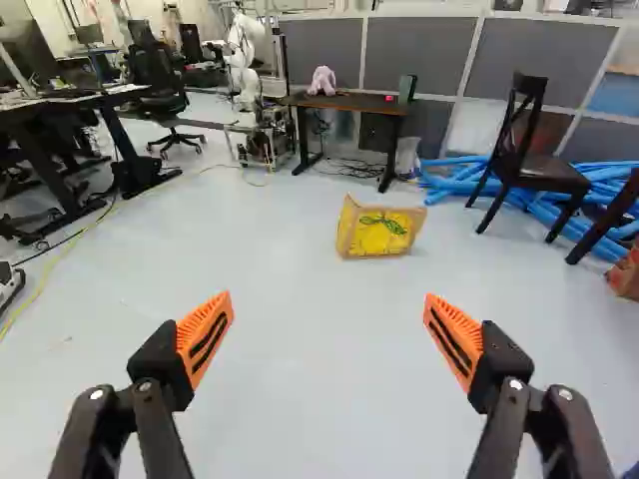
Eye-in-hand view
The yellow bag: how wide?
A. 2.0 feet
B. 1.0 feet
B
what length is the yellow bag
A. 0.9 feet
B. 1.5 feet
B
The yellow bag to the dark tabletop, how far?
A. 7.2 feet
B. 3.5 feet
B
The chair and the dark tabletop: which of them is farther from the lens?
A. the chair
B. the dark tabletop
B
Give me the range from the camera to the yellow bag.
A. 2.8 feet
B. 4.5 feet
B
